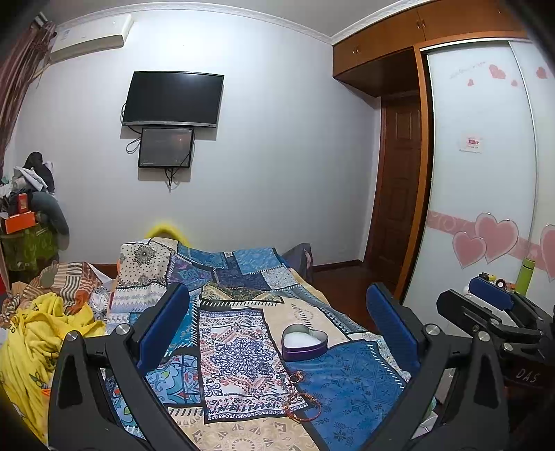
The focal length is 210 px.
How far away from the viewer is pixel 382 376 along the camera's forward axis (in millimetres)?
295

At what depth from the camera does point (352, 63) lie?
57.23 inches

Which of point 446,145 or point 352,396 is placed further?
point 446,145

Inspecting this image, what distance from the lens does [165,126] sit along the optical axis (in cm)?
124.8

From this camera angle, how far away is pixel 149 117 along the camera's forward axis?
1.161 meters

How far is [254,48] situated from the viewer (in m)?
1.375

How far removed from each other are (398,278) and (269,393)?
201.9 centimetres

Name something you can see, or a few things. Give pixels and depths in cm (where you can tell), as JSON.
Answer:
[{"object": "heart-shaped tin", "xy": [304, 342], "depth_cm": 40.4}, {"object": "beaded bracelet", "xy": [302, 409]}, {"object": "patchwork quilt", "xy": [347, 385], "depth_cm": 28.8}, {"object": "wall-mounted television", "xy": [172, 99], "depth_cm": 119.8}]

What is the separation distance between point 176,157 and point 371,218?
2028 millimetres

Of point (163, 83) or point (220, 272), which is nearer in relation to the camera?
point (220, 272)

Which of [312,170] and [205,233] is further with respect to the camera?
[312,170]

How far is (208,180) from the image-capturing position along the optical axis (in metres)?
1.527

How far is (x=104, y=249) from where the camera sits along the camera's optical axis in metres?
1.260

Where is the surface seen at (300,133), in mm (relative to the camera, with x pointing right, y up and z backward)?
(194, 791, -1746)

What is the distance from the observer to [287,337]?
42.5 centimetres

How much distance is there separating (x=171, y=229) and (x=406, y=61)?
7.456 feet

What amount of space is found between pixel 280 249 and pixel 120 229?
4.545ft

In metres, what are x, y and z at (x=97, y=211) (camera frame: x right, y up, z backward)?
(-1.374, 0.091, -1.188)
